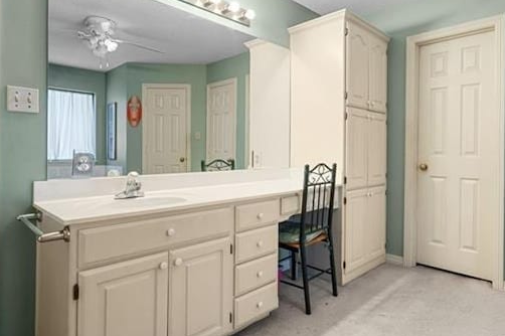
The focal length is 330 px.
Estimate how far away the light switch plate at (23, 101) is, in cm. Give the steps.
Opposite edges: (6, 99), (39, 99)
Actual size ≈ 15.5 cm
Size in pixels = 39 - 6 = 33 px
Distance = focal length * actual size / size in pixels = 330 * 15.5 / 33 = 155.0 cm
